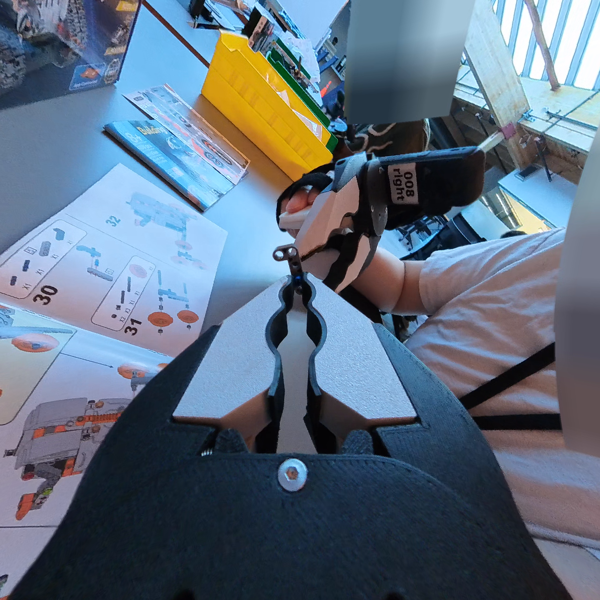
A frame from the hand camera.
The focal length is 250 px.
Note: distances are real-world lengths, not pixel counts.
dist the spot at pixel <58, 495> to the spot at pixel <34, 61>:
307 millimetres
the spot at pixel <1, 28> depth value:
164 millimetres
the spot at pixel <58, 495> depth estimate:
117 millimetres
